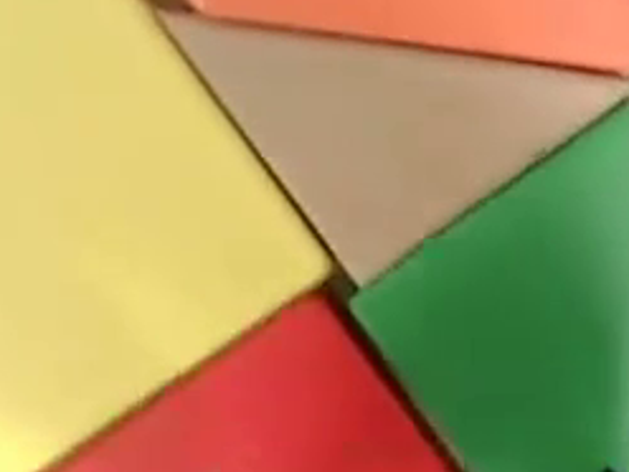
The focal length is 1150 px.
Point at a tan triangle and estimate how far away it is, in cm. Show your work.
Pixel: (386, 138)
Endpoints: (363, 283), (397, 47)
Apparent size = √((397 − 363)² + (283 − 47)²) = 238 px
Real size ≈ 2.2 cm
Depth = focal length × real size ÷ apparent size = 1150 × 2.2 ÷ 238 = 10.6 cm
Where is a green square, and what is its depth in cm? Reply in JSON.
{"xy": [582, 328], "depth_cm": 10.9}
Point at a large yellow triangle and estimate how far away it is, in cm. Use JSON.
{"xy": [74, 227], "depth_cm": 10.8}
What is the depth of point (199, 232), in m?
0.11
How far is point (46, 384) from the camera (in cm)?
11.4
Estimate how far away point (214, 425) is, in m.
0.11
